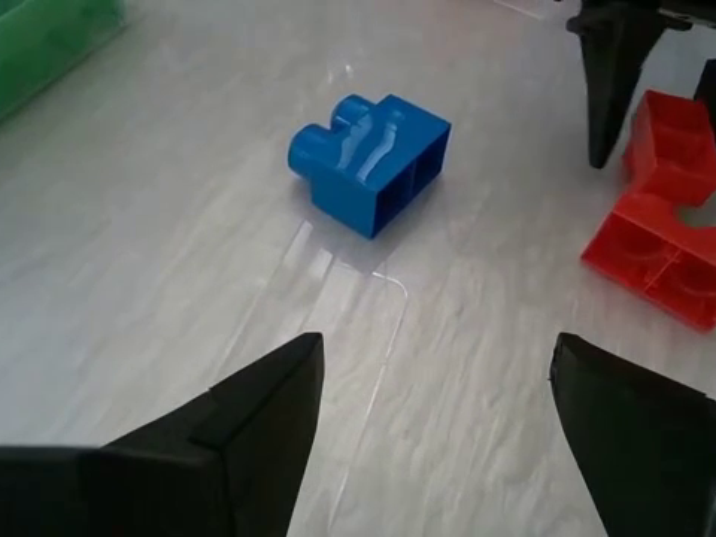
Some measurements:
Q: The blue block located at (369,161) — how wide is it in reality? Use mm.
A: roughly 68 mm
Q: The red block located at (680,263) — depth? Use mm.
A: roughly 208 mm
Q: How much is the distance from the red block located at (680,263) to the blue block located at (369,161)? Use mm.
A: roughly 142 mm
